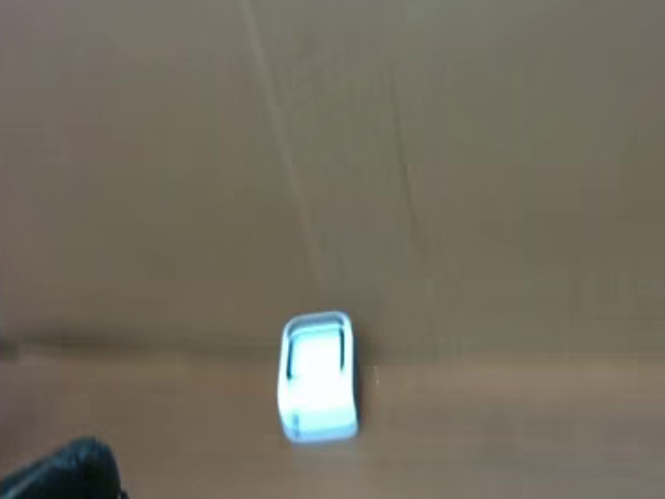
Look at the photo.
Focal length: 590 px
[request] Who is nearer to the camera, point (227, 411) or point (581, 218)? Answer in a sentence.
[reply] Depth-wise, of point (227, 411) and point (581, 218), the nearer is point (581, 218).
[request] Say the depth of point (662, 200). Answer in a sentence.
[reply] Point (662, 200) has a depth from the camera of 22.5 inches.
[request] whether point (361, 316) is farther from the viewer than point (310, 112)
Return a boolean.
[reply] true
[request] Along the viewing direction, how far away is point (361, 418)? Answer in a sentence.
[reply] From the viewpoint of this photo, point (361, 418) is 28.2 inches away.
